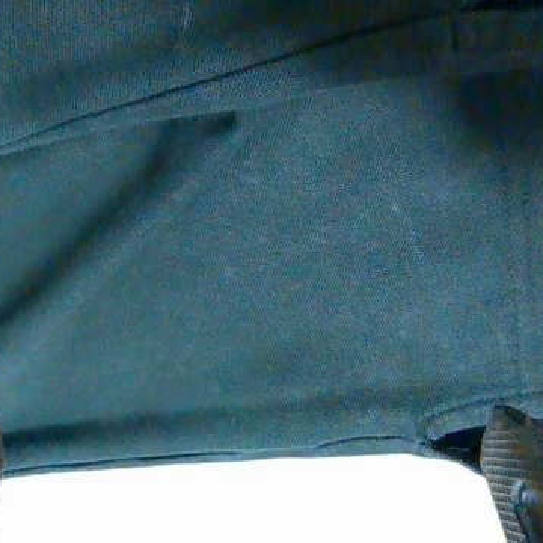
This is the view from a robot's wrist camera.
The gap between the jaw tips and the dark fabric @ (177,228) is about 0.08 meters.
